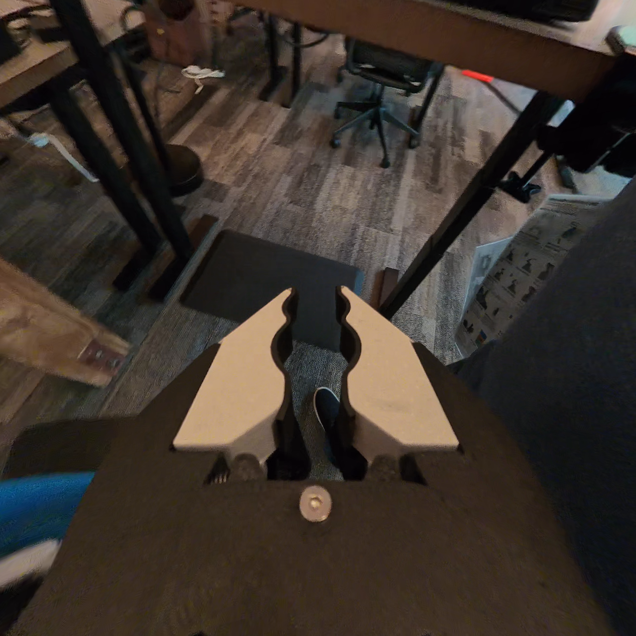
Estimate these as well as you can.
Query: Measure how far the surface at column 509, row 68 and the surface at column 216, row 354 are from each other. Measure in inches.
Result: 13.5 inches.
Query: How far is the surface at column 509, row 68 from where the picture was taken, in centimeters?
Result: 23.7 centimeters.
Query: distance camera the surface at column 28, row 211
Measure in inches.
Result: 53.0 inches.
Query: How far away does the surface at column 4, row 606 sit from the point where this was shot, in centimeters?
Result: 25.5 centimeters.
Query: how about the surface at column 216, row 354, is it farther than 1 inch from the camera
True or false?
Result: True.
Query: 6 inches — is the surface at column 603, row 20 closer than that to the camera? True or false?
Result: False.
